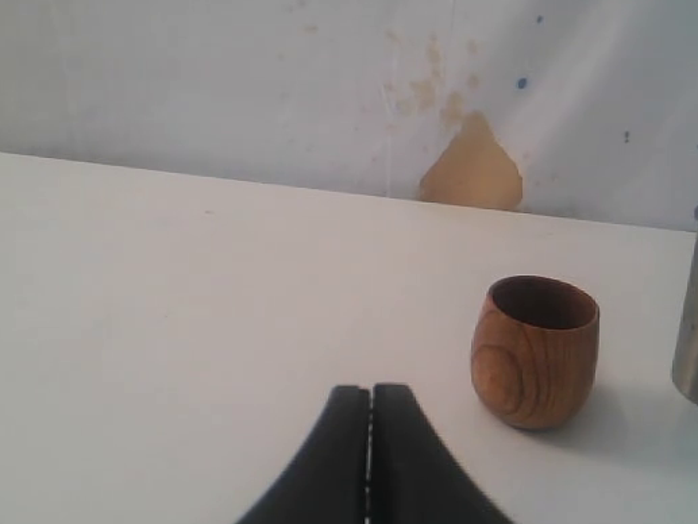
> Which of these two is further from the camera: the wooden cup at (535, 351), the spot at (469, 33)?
The spot at (469, 33)
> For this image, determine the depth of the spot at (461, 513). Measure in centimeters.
Approx. 7.6 cm
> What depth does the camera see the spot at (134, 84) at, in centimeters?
Approx. 63.1 cm
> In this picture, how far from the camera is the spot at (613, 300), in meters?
Approx. 0.466 m
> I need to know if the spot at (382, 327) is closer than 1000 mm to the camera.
Yes
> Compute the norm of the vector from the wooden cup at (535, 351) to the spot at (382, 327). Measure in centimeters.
Approx. 13.1 cm
